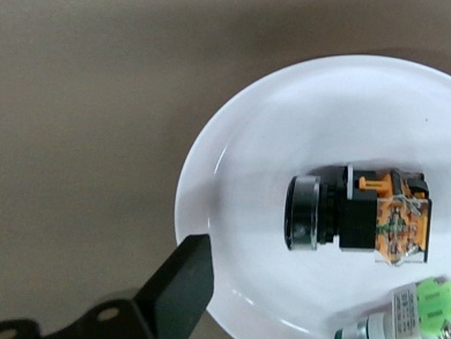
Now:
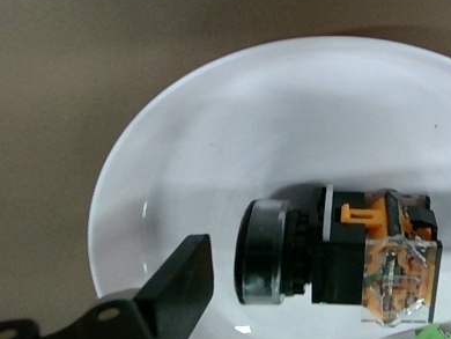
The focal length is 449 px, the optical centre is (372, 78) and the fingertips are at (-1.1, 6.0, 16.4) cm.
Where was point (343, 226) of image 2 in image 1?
[361, 191]
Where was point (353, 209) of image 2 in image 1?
[367, 181]
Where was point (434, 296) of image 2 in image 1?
[427, 242]
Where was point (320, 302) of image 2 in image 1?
[346, 247]
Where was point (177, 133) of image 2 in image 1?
[238, 129]
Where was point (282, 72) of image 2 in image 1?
[314, 82]
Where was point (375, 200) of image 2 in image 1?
[383, 175]
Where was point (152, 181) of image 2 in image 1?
[218, 166]
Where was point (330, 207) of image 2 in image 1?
[351, 178]
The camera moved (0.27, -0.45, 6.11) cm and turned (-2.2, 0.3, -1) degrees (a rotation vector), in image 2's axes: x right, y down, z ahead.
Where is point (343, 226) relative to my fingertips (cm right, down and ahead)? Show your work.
Same point in image 1: (361, 191)
Lens distortion: small
Without the rotation = (361, 191) rotated by (2.2, -0.3, 1) degrees = (357, 173)
Shift in y = 173 - 226 = -53 px
Pixels from centre = 173 - 78 = 95 px
Depth = (focal length · move down - pixels from centre · move ahead) / shift = (449 · (-0.45) - 95 · 6.11) / (-53) = (-202.05 - 580.45) / (-53) = -782.5 / (-53) = 14.8 cm
Right of the camera = (x - centre x) · depth / focal length = (343 - 372) · 14.8 / 449 = -1.0 cm
Down from the camera = (y - centre y) · depth / focal length = (226 - 78) · 14.8 / 449 = 4.9 cm
From the fingertips = (right, down, depth) - fingertips = (-1.0, 4.9, 14.8) - (-1.1, 6.0, 16.4) = (0.1, -1.1, -1.6) cm
Would closing now pinch that exact spot? maybe
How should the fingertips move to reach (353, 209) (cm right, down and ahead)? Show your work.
Same point in image 1: (367, 181)
Lens distortion: small
Without the rotation = (367, 181) rotated by (2.2, -0.3, 1) degrees = (363, 163)
Shift in y = 163 - 209 = -46 px
Pixels from centre = 163 - 78 = 85 px
Depth = (focal length · move down - pixels from centre · move ahead) / shift = (449 · (-0.45) - 85 · 6.11) / (-46) = (-202.05 - 519.35) / (-46) = -721.4 / (-46) = 15.7 cm
Right of the camera = (x - centre x) · depth / focal length = (353 - 372) · 15.7 / 449 = -0.7 cm
Down from the camera = (y - centre y) · depth / focal length = (209 - 78) · 15.7 / 449 = 4.6 cm
From the fingertips = (right, down, depth) - fingertips = (-0.7, 4.6, 15.7) - (-1.1, 6.0, 16.4) = (0.4, -1.4, -0.7) cm
Would closing now pinch that exact spot? maybe
